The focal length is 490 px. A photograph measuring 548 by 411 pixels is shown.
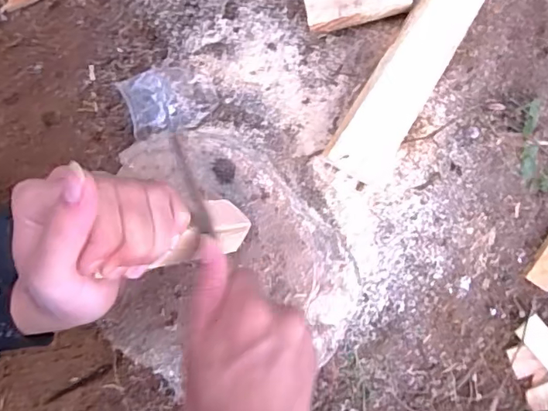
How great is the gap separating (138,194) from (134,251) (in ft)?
0.100

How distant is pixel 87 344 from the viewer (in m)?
0.588

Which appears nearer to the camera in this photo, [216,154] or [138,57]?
[216,154]

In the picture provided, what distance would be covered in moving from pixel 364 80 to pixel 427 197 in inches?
5.96

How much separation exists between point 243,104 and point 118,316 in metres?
0.266

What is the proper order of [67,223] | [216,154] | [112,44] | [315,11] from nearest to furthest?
[67,223] < [216,154] < [315,11] < [112,44]

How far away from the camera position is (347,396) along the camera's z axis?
57.8 centimetres

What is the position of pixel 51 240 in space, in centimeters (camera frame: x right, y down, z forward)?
(-10.6, 1.6, 25.4)

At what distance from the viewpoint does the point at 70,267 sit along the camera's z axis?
26.6 cm

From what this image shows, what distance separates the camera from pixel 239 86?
55.5cm

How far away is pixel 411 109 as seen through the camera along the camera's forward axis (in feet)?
1.706

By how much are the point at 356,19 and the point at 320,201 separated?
208 millimetres

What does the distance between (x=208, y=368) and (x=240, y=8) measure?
0.434 m

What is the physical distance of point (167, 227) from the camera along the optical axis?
29.2cm

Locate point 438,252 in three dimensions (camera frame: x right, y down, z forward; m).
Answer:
(0.192, 0.054, 0.550)

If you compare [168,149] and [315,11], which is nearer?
[168,149]

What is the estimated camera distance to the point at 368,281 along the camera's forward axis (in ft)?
1.778

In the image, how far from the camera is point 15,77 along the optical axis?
1.975ft

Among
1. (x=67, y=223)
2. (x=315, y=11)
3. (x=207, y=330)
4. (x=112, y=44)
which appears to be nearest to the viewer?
(x=67, y=223)

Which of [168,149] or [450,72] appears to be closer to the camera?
[168,149]

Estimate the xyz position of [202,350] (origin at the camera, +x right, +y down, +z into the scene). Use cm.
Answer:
(-3.9, 8.2, 29.3)

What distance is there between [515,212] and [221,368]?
1.474 ft

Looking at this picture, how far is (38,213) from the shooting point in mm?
274
